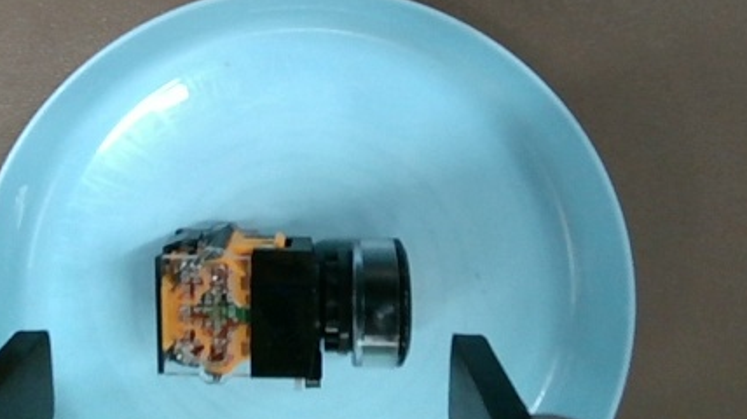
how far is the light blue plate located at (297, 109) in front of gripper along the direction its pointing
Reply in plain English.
Looks like 3.6 cm.
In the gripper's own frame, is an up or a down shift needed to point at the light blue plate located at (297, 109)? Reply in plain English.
You'd move up.
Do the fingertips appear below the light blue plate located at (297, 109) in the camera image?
Yes.
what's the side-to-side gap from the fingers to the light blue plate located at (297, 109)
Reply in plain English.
I'd say 1.1 cm to the right.
